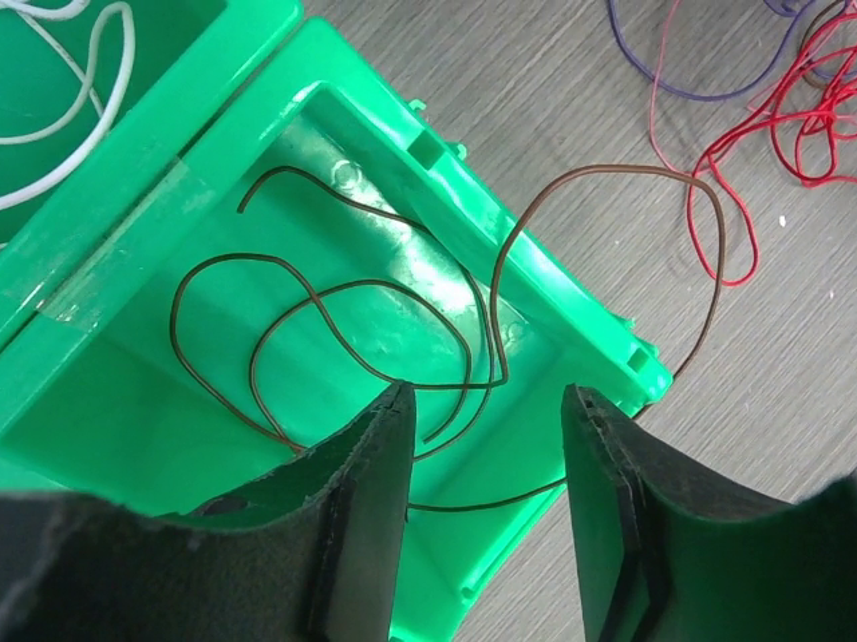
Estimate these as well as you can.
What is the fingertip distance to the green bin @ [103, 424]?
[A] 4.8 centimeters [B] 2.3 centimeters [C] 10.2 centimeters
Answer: C
